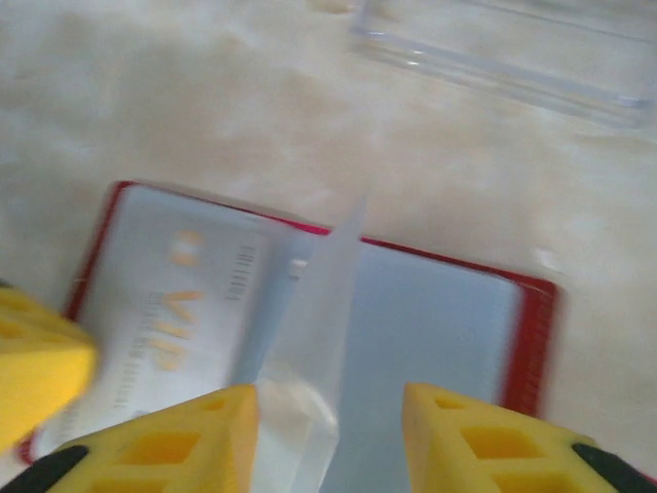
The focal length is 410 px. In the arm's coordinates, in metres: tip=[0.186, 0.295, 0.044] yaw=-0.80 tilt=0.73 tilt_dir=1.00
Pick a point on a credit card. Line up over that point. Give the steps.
Credit card: pixel (176, 319)
Where the gripper would land: (352, 391)
Error right in the picture ≈ -0.057 m
Error up in the picture ≈ 0.022 m
Picture right, in the arm's axes = (cos(yaw), sin(yaw)) = (cos(-0.80), sin(-0.80)) = (0.697, -0.717)
Picture up, in the arm's axes = (-sin(yaw), cos(yaw)) = (0.717, 0.697)
Move = error right * picture right + error up * picture up = -0.057 * (0.697, -0.717) + 0.022 * (0.717, 0.697) = (-0.024, 0.056) m
Goal = tip + move = (0.186, 0.295) + (-0.024, 0.056) = (0.162, 0.351) m
Length of the move = sqrt((-0.024)^2 + 0.056^2) = 0.061 m
Lined up already (within 0.02 m)? 0.061 >= 0.02, so no
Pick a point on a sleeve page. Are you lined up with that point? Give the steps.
Sleeve page: pixel (309, 329)
Where the gripper would land: (352, 391)
Error right in the picture ≈ -0.012 m
Error up in the picture ≈ 0.019 m
Picture right, in the arm's axes = (cos(yaw), sin(yaw)) = (cos(-0.80), sin(-0.80)) = (0.697, -0.717)
Picture up, in the arm's axes = (-sin(yaw), cos(yaw)) = (0.717, 0.697)
Move = error right * picture right + error up * picture up = -0.012 * (0.697, -0.717) + 0.019 * (0.717, 0.697) = (0.005, 0.022) m
Goal = tip + move = (0.186, 0.295) + (0.005, 0.022) = (0.191, 0.317) m
Length of the move = sqrt(0.005^2 + 0.022^2) = 0.023 m
Lined up (within 0.02 m)? 0.023 >= 0.02, so no
